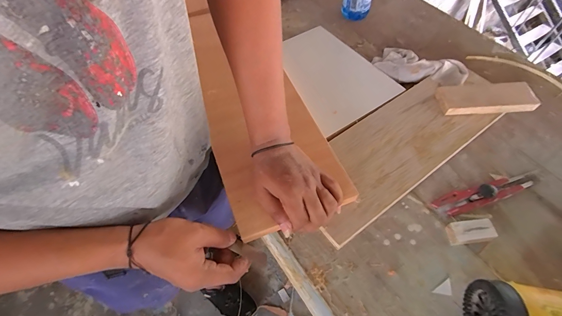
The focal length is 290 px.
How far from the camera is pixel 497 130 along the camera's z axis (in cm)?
49.2

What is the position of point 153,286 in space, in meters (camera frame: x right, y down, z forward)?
(-0.248, 0.251, 0.563)

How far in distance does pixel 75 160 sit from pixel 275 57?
0.221 metres

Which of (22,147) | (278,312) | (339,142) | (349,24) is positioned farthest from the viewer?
(278,312)

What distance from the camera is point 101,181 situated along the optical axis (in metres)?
0.271

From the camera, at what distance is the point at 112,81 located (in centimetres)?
20.7

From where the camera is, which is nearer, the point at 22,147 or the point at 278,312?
the point at 22,147

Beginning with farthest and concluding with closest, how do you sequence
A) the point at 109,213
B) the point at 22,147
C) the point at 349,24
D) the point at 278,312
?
the point at 278,312 → the point at 349,24 → the point at 109,213 → the point at 22,147

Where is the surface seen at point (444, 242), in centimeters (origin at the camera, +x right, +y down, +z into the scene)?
(22.2, 11.4, 38.6)

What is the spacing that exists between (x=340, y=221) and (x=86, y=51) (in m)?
0.319

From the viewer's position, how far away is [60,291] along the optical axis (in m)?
1.104

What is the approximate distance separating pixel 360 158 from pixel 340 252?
0.147 metres

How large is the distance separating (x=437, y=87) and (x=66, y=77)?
52.3cm

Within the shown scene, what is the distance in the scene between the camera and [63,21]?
0.177 meters

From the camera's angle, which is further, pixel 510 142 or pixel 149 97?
pixel 510 142

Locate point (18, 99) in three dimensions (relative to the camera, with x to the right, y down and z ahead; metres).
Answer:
(-0.162, -0.036, 0.181)

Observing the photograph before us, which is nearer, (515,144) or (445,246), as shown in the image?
(445,246)

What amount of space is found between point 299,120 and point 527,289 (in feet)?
1.115

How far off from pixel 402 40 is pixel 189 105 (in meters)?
0.508

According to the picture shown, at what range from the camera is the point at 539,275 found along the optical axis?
36.2 centimetres

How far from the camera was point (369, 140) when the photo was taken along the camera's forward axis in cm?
45.3

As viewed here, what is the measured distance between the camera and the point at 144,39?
0.688 ft

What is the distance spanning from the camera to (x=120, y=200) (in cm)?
28.5
